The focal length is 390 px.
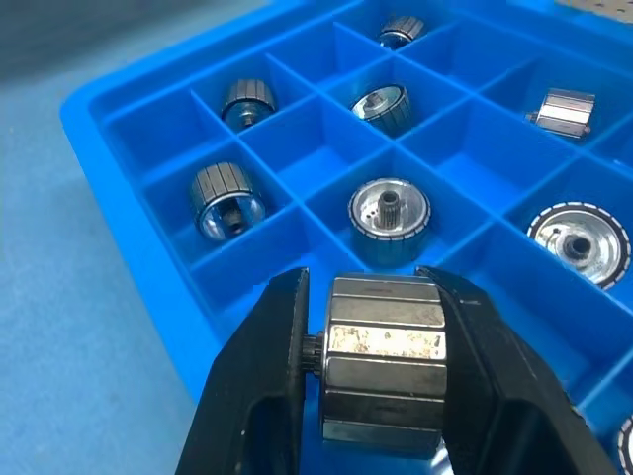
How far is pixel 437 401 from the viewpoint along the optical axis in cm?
6.9

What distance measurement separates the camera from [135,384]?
0.545 ft

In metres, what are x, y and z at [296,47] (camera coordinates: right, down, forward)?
(-0.012, -0.122, 0.239)

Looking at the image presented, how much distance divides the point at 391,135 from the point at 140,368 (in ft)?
0.553

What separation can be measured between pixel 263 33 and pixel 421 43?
0.307ft

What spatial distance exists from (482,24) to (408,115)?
0.071 meters

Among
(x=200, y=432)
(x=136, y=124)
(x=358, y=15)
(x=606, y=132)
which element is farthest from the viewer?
(x=358, y=15)

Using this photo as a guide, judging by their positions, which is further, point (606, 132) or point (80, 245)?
point (80, 245)

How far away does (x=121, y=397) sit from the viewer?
0.164 m

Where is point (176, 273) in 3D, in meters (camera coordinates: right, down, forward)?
(-0.046, 0.010, 0.128)

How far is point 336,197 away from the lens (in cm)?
17.7

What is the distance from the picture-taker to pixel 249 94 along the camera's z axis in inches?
8.51

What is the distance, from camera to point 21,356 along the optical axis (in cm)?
18.2

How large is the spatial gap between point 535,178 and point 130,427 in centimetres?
20.9

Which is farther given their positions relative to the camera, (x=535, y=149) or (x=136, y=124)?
(x=136, y=124)

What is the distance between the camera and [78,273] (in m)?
0.206

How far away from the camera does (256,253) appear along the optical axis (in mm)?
168

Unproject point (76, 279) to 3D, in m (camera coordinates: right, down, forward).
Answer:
(-0.126, 0.019, 0.204)

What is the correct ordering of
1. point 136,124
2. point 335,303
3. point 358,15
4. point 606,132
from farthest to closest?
point 358,15 → point 136,124 → point 606,132 → point 335,303

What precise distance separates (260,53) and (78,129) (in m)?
0.110

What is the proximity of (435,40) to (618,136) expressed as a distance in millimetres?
112

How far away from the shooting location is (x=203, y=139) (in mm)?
234

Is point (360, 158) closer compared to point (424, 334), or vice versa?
point (424, 334)
